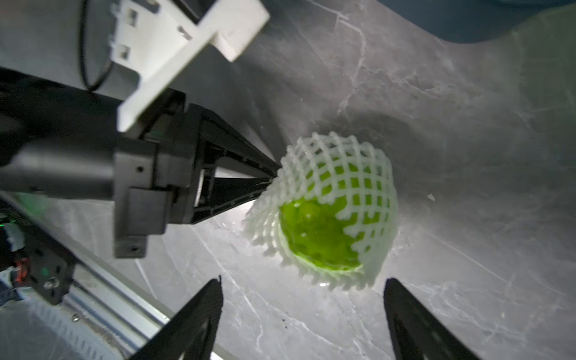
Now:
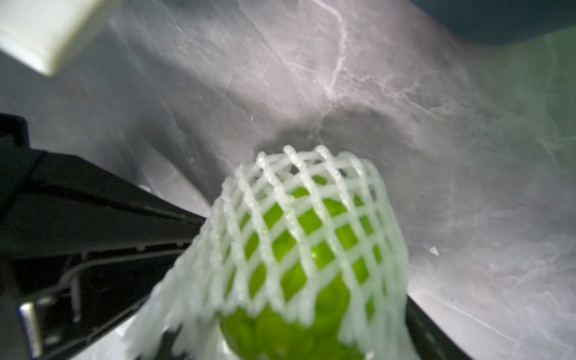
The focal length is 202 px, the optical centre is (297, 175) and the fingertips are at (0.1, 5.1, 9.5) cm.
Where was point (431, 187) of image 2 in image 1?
[428, 147]
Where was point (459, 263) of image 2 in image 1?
[452, 208]
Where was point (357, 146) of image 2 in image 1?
[372, 117]
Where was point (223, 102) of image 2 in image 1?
[284, 89]
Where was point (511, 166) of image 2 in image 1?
[493, 131]
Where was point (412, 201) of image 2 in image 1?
[413, 158]
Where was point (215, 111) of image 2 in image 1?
[279, 95]
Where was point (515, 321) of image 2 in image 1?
[505, 263]
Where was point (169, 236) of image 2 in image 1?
[257, 157]
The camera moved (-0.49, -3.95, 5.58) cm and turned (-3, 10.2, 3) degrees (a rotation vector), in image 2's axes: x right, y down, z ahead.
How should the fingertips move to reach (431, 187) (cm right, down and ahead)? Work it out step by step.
In image 1: (428, 147)
Lens distortion: small
With the camera's turn undone = (428, 147) rotated by (3, -10.2, -3) degrees = (381, 134)
Disparity in y = 134 - 187 = -53 px
Pixels from centre = 134 - 175 = -41 px
Depth = (focal length · move down - pixels from centre · move ahead) / disparity = (202 · (-3.95) - (-41) · 5.58) / (-53) = (-797.9 - (-228.78)) / (-53) = -569.12 / (-53) = 10.7 cm
Right of the camera = (x - centre x) · depth / focal length = (431 - 297) · 10.7 / 202 = 7.1 cm
Down from the camera = (y - centre y) · depth / focal length = (187 - 175) · 10.7 / 202 = 0.6 cm
From the fingertips = (right, down, depth) - fingertips = (7.1, 0.6, 10.7) - (0.1, 5.1, 9.5) = (7.0, -4.5, 1.2) cm
Between the fingers? no
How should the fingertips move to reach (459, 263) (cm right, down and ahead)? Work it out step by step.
In image 1: (452, 208)
Lens distortion: small
With the camera's turn undone = (452, 208) rotated by (3, -10.2, -3) degrees = (402, 188)
Disparity in y = 188 - 263 = -75 px
Pixels from centre = 188 - 175 = 13 px
Depth = (focal length · move down - pixels from centre · move ahead) / disparity = (202 · (-3.95) - 13 · 5.58) / (-75) = (-797.9 - 72.54) / (-75) = -870.44 / (-75) = 11.6 cm
Right of the camera ≈ 9.3 cm
Down from the camera ≈ 4.7 cm
From the fingertips = (right, down, depth) - fingertips = (9.3, 4.7, 11.6) - (0.1, 5.1, 9.5) = (9.2, -0.4, 2.1) cm
Between the fingers? no
